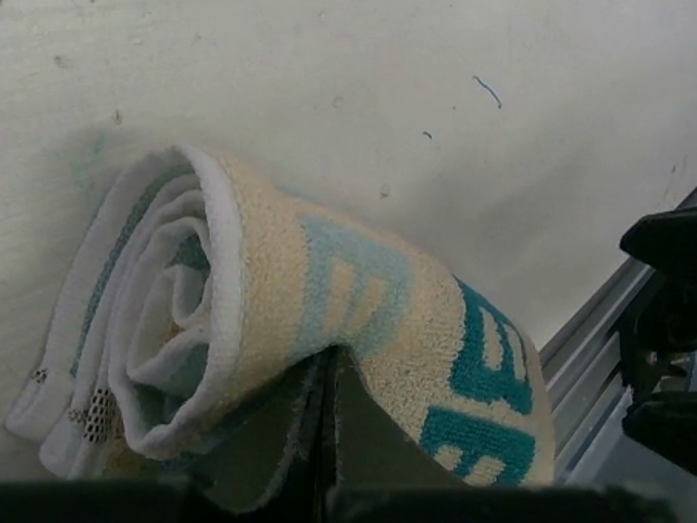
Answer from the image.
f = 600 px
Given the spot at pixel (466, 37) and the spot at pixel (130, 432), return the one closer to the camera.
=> the spot at pixel (130, 432)
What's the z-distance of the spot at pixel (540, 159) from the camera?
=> about 11.1 in
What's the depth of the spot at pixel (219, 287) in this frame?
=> about 4.2 in
